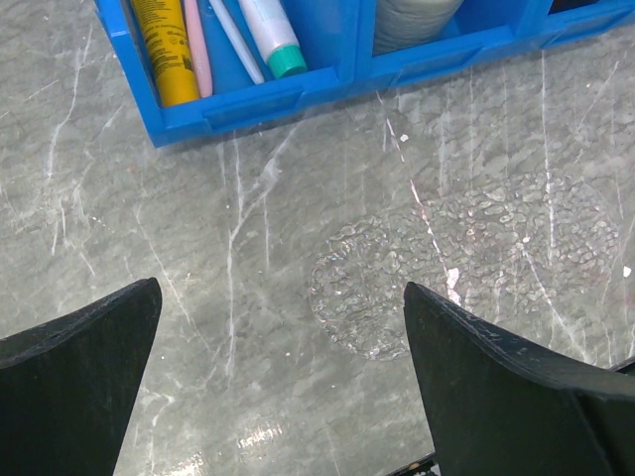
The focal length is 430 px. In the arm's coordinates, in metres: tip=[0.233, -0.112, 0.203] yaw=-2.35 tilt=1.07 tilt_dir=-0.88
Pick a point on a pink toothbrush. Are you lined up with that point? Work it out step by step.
Pink toothbrush: pixel (196, 51)
Going straight down, the gripper lands at: (247, 303)
Gap right in the picture ≈ -0.048 m
Gap up in the picture ≈ 0.198 m
Picture right, in the arm's axes = (cos(yaw), sin(yaw)) = (cos(-2.35), sin(-2.35)) = (-0.703, -0.711)
Picture up, in the arm's axes = (-sin(yaw), cos(yaw)) = (0.711, -0.703)
Move = gap right * picture right + gap up * picture up = -0.048 * (-0.703, -0.711) + 0.198 * (0.711, -0.703) = (0.175, -0.105) m
Target = tip + move = (0.233, -0.112) + (0.175, -0.105) = (0.408, -0.217) m
Length of the move = sqrt(0.175^2 + (-0.105)^2) = 0.204 m
Lined up (within 0.02 m)? 0.204 >= 0.02, so no
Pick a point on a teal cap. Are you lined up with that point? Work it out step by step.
Teal cap: pixel (287, 62)
Going straight down, the gripper lands at: (247, 303)
Gap right in the picture ≈ 0.022 m
Gap up in the picture ≈ 0.182 m
Picture right, in the arm's axes = (cos(yaw), sin(yaw)) = (cos(-2.35), sin(-2.35)) = (-0.703, -0.711)
Picture up, in the arm's axes = (-sin(yaw), cos(yaw)) = (0.711, -0.703)
Move = gap right * picture right + gap up * picture up = 0.022 * (-0.703, -0.711) + 0.182 * (0.711, -0.703) = (0.114, -0.144) m
Target = tip + move = (0.233, -0.112) + (0.114, -0.144) = (0.347, -0.256) m
Length of the move = sqrt(0.114^2 + (-0.144)^2) = 0.184 m
Lined up (within 0.02 m)? 0.184 >= 0.02, so no
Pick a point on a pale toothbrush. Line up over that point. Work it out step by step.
Pale toothbrush: pixel (236, 45)
Going straight down, the gripper lands at: (247, 303)
Gap right in the picture ≈ -0.016 m
Gap up in the picture ≈ 0.206 m
Picture right, in the arm's axes = (cos(yaw), sin(yaw)) = (cos(-2.35), sin(-2.35)) = (-0.703, -0.711)
Picture up, in the arm's axes = (-sin(yaw), cos(yaw)) = (0.711, -0.703)
Move = gap right * picture right + gap up * picture up = -0.016 * (-0.703, -0.711) + 0.206 * (0.711, -0.703) = (0.158, -0.133) m
Target = tip + move = (0.233, -0.112) + (0.158, -0.133) = (0.391, -0.245) m
Length of the move = sqrt(0.158^2 + (-0.133)^2) = 0.207 m
Lined up already (within 0.02 m)? 0.207 >= 0.02, so no
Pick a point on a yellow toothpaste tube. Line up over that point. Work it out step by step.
Yellow toothpaste tube: pixel (163, 51)
Going straight down, the gripper lands at: (247, 303)
Gap right in the picture ≈ -0.072 m
Gap up in the picture ≈ 0.185 m
Picture right, in the arm's axes = (cos(yaw), sin(yaw)) = (cos(-2.35), sin(-2.35)) = (-0.703, -0.711)
Picture up, in the arm's axes = (-sin(yaw), cos(yaw)) = (0.711, -0.703)
Move = gap right * picture right + gap up * picture up = -0.072 * (-0.703, -0.711) + 0.185 * (0.711, -0.703) = (0.182, -0.079) m
Target = tip + move = (0.233, -0.112) + (0.182, -0.079) = (0.415, -0.191) m
Length of the move = sqrt(0.182^2 + (-0.079)^2) = 0.198 m
Lined up already (within 0.02 m)? 0.198 >= 0.02, so no
